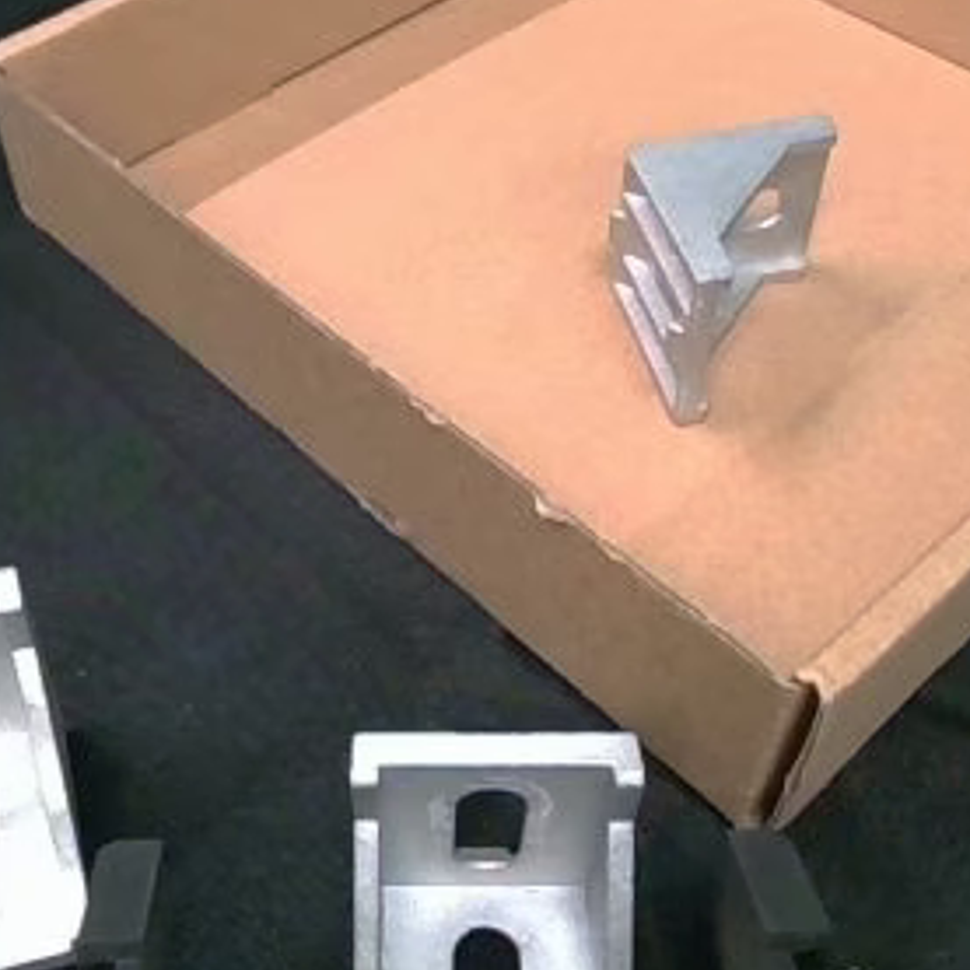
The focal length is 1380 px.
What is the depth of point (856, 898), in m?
0.20
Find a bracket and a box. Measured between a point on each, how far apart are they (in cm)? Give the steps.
Bracket: pixel (712, 218), depth ≈ 24.0 cm
Box: pixel (330, 141), depth ≈ 31.7 cm
Gap across the image ≈ 7.3 cm
Depth gap = 31.7 - 24.0 = 7.7 cm
Distance = √(gap across the image² + depth gap²) = √(7.3² + 7.7²) = 10.6 cm
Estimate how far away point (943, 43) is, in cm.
33.4
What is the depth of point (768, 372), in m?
0.27
